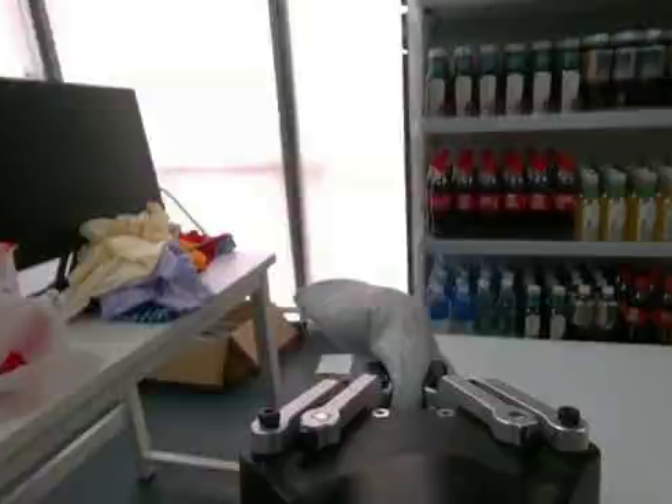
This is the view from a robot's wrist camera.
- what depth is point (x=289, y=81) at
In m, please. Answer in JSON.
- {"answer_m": 2.016}
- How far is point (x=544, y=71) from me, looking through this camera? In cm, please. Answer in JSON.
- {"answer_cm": 120.0}
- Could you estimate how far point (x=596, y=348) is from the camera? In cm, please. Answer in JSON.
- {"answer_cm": 57.2}
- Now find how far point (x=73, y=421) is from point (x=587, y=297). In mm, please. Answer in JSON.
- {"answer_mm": 1278}
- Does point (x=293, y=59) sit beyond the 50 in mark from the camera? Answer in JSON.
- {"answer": true}
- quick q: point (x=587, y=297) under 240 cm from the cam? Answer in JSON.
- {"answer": true}
